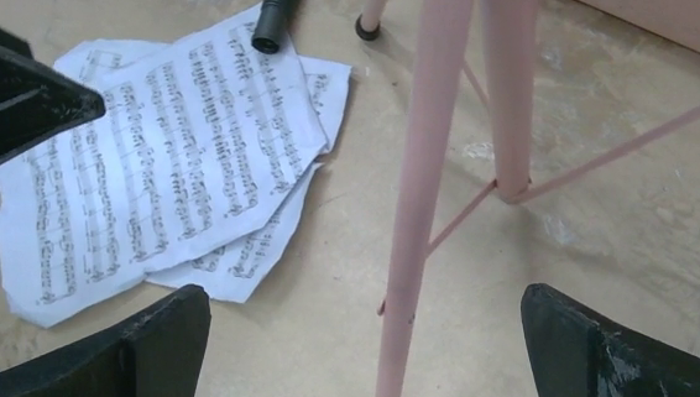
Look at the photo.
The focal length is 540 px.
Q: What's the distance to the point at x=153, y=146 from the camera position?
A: Approximately 46.7 centimeters.
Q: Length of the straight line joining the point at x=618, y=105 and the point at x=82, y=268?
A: Approximately 42.6 centimeters.
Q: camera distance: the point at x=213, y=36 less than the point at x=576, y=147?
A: No.
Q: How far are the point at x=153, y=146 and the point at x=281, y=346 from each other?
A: Approximately 21.1 centimeters.
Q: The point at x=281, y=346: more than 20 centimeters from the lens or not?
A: Yes.
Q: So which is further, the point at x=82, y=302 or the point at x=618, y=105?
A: The point at x=82, y=302.
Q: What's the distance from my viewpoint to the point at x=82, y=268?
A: Approximately 43.9 centimeters.
